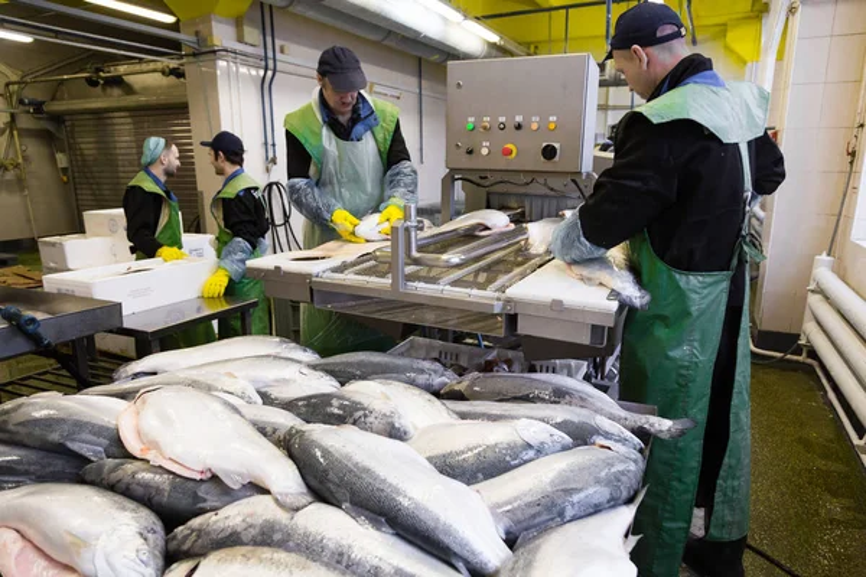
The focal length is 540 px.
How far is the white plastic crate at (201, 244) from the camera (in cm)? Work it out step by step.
Opposite edges: (182, 246), (214, 246)
Real span: about 23.3 cm
Apparent span = 214 - 182 = 32 px
Distance from the camera = focal length * real span / apparent span = 540 * 23.3 / 32 = 393.2 cm
